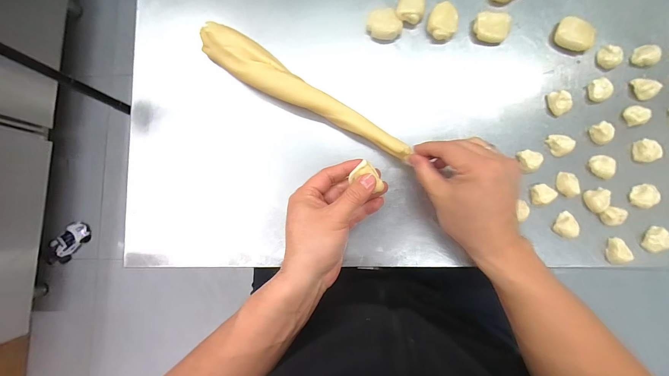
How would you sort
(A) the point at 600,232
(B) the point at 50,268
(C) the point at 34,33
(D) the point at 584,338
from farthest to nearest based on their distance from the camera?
(B) the point at 50,268 → (C) the point at 34,33 → (A) the point at 600,232 → (D) the point at 584,338

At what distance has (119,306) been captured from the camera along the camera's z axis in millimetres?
1149

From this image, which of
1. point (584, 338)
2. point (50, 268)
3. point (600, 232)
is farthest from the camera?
point (50, 268)

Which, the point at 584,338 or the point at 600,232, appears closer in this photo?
the point at 584,338

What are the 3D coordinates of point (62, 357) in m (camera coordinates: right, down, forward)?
(-1.061, 0.661, 1.137)

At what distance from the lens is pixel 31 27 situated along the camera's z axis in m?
0.992

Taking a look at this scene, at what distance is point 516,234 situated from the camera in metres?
0.281

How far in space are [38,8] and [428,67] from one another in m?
1.399

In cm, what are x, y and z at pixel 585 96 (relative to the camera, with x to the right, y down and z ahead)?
(32.1, -11.7, 37.3)

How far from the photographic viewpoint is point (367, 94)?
0.381 m

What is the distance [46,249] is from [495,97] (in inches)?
57.86

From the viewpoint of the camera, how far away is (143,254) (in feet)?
1.247

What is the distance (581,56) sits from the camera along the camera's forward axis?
378mm

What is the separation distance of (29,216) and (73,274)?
0.998 feet

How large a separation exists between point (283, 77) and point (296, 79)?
1.6 centimetres

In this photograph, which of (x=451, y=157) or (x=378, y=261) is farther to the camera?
(x=378, y=261)

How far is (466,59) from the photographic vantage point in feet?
1.268

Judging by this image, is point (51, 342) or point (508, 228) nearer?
point (508, 228)

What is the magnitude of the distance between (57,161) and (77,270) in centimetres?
43.1

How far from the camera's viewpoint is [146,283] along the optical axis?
117.0cm

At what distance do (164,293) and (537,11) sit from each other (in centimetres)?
141.1

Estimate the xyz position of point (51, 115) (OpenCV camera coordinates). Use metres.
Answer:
(-1.043, -0.267, 1.076)

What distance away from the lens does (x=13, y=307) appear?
0.905m
